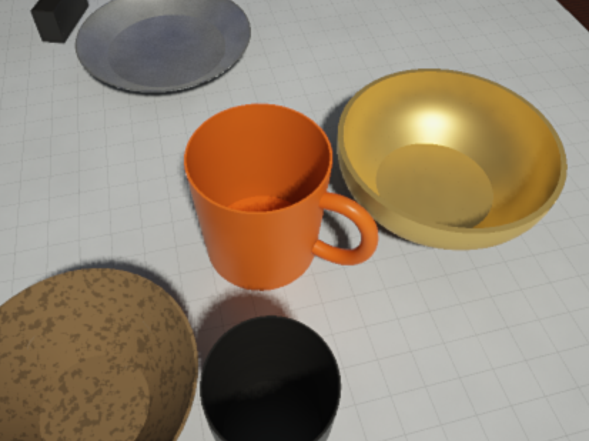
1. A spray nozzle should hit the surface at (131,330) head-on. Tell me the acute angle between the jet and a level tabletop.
Roughly 36°.
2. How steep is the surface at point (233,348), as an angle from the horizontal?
Roughly 89°.
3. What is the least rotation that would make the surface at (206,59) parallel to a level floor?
Roughly 0°.
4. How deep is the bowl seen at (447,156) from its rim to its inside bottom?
Roughly 1.9 inches.
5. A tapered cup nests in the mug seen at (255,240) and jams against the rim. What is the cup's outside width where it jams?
Roughly 3.1 inches.
